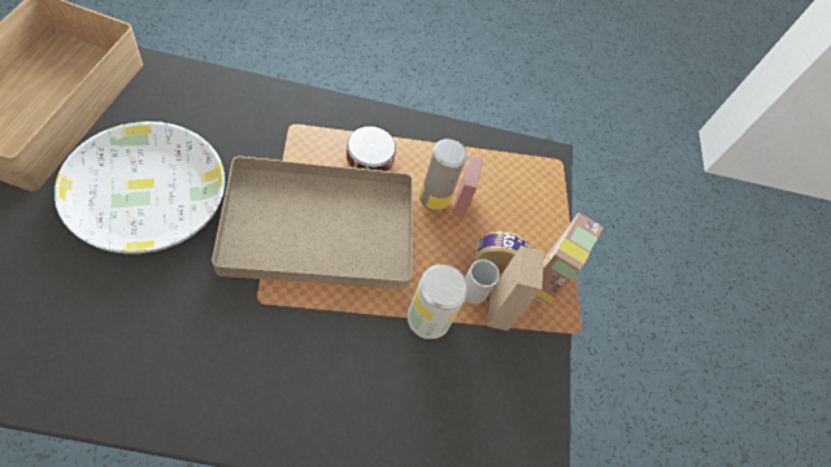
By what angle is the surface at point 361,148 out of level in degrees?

0 degrees

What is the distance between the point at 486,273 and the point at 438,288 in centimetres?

15.1 centimeters

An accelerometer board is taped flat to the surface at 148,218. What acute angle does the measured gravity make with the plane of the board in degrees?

90 degrees

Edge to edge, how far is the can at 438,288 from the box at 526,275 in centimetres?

5.8 centimeters

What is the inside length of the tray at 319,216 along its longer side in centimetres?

29.0 centimeters

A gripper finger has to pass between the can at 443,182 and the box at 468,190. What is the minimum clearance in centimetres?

0.9 centimeters

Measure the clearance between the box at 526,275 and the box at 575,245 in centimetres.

2.6 centimeters

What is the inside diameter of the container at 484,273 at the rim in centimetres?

4.1 centimeters

